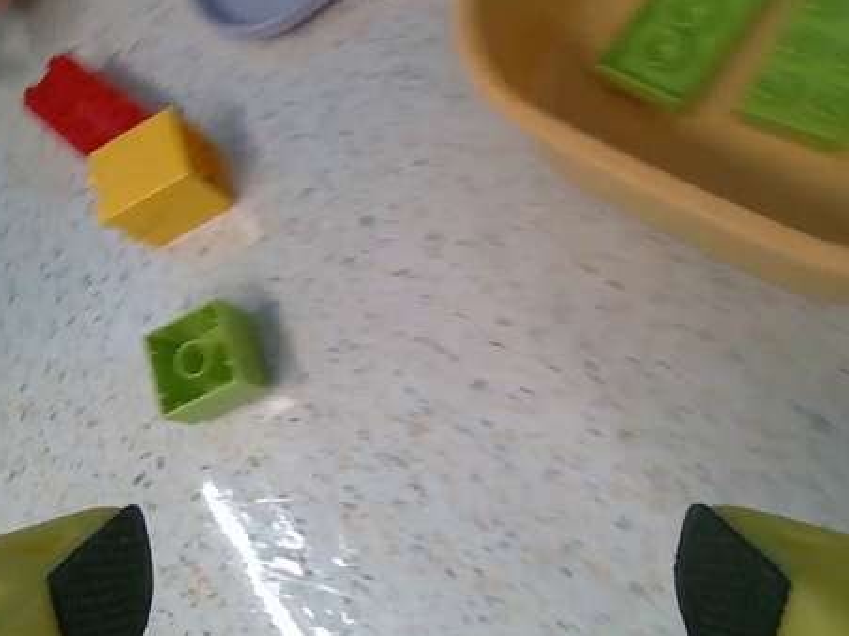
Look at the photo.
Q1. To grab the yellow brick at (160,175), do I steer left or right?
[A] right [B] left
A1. [B]

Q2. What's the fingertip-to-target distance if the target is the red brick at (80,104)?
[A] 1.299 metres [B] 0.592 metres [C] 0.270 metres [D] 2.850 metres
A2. [C]

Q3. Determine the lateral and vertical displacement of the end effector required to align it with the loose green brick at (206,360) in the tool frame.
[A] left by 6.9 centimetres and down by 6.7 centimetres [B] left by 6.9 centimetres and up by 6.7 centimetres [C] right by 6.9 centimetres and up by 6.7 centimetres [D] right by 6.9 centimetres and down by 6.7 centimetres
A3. [A]

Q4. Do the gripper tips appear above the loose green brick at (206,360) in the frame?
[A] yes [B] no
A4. [B]

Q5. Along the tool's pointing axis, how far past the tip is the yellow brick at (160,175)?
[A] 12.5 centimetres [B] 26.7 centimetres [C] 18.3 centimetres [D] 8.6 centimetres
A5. [C]

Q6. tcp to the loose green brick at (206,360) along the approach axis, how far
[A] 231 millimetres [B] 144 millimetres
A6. [B]

